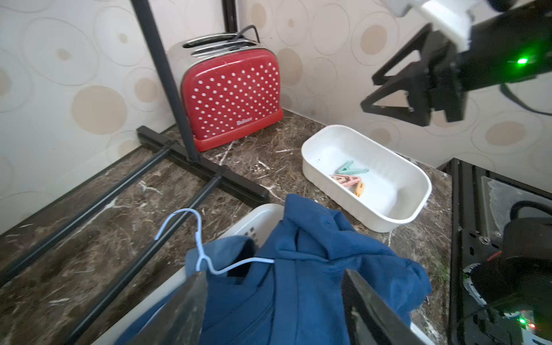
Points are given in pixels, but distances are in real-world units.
range point 88,293 to point 54,143:
30.0 cm
farther object (point 490,59 | point 468,195):
point 468,195
viewer distance to point 480,112:
43.6 cm
foreground pick, point 61,313 vs point 290,152:
point 61,313
point 54,143 camera distance:
39.6 cm
